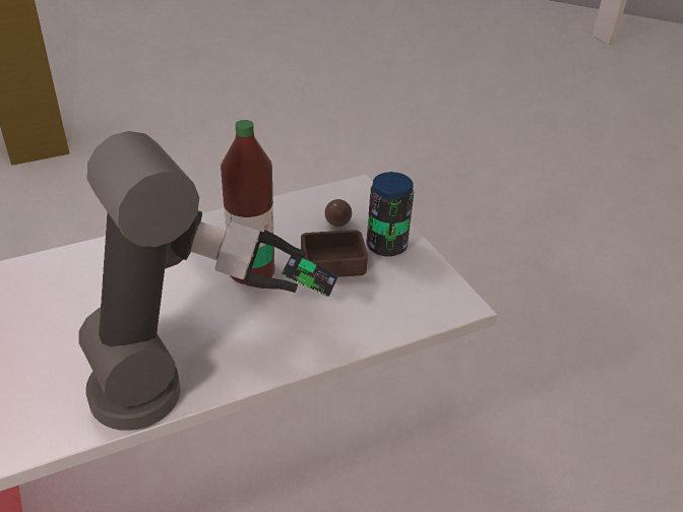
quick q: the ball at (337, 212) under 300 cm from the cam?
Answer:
yes
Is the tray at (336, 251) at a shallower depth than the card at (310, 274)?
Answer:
no
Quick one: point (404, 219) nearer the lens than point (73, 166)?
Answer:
yes
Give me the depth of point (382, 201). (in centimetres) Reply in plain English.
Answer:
Along the camera's viewing axis, point (382, 201) is 133 cm out.
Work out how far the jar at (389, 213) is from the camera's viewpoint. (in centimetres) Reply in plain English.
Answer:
The depth of the jar at (389, 213) is 134 cm.
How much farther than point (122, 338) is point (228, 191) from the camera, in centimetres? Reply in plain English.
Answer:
In this image, point (228, 191) is behind point (122, 338) by roughly 22 cm.
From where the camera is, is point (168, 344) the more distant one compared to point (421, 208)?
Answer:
no
